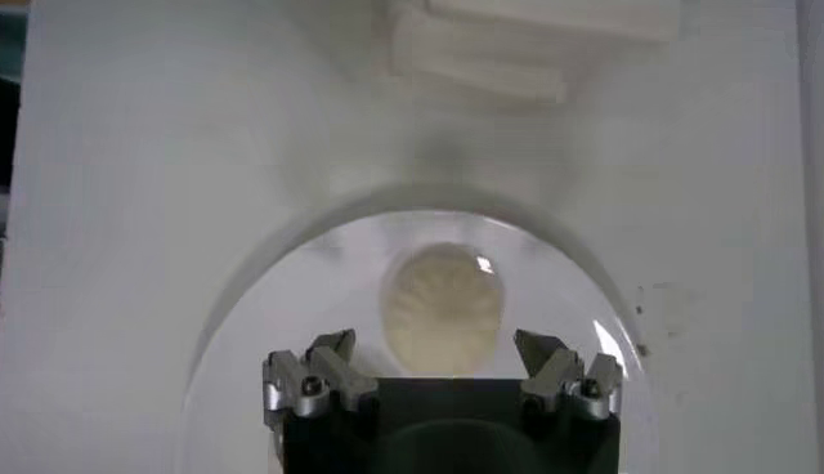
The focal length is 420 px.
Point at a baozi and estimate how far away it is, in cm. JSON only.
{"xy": [444, 309], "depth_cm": 28.5}
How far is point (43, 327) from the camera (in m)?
0.27
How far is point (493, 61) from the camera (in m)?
0.31
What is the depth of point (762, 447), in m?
0.32
